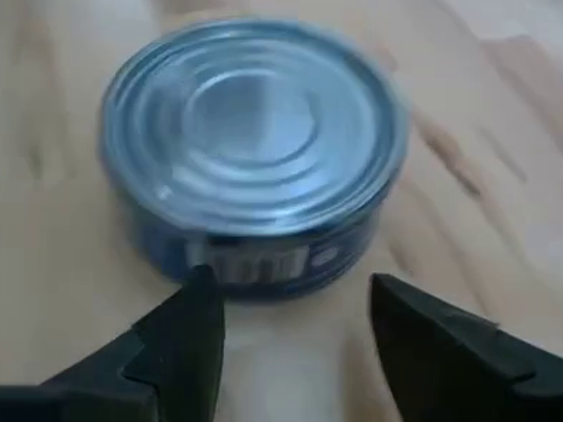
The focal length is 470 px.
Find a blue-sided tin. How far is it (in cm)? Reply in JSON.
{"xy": [254, 124], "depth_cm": 11.7}
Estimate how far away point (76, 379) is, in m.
0.058
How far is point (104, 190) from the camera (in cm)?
14.9
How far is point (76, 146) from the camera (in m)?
0.160
